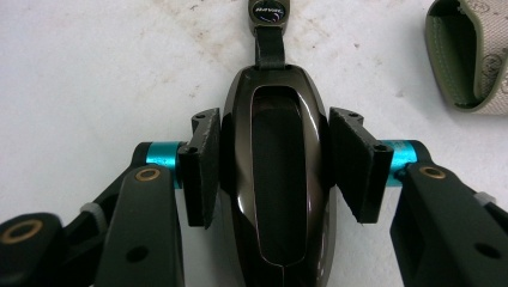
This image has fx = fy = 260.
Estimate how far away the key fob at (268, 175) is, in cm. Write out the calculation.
True size ≈ 3.7 cm
Endpoints: (221, 175), (327, 175)
Apparent size = 327 - 221 = 106 px
Distance = focal length × true size / apparent size = 260 × 3.7 / 106 = 9.1 cm
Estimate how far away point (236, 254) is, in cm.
8.2
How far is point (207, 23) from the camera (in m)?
0.134
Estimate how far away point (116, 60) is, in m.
0.126
